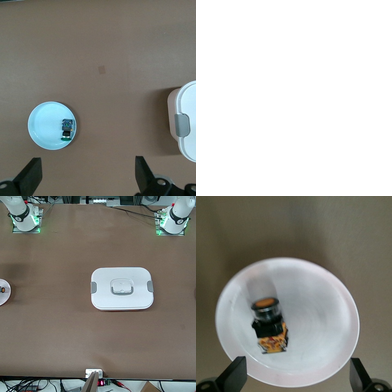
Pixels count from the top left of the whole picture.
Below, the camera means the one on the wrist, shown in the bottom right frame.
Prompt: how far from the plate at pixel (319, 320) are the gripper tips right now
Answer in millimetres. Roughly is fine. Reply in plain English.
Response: My estimate: 83 millimetres.

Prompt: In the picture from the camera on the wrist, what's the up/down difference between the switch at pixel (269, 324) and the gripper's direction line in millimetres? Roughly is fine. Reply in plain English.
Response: I'd say 24 millimetres up.

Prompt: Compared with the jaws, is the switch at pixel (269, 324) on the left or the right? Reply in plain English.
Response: It's left for the switch at pixel (269, 324).

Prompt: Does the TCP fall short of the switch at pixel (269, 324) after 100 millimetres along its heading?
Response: Nope

